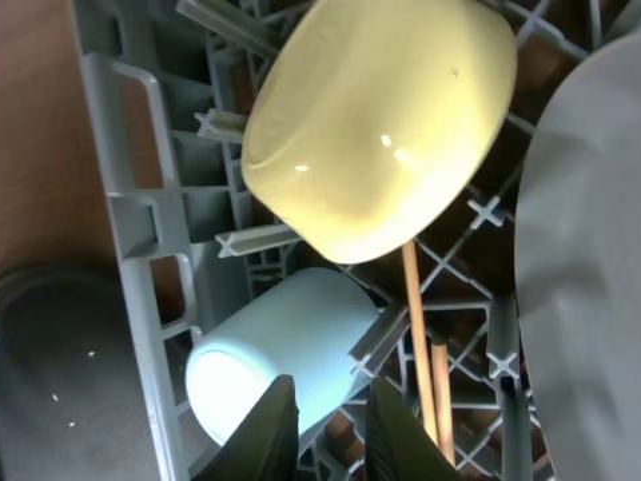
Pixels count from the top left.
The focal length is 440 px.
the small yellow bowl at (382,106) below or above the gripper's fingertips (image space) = above
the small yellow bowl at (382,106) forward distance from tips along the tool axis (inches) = 2.7
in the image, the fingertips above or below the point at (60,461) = above
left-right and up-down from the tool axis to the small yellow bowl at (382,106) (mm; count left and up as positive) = [-18, 53]
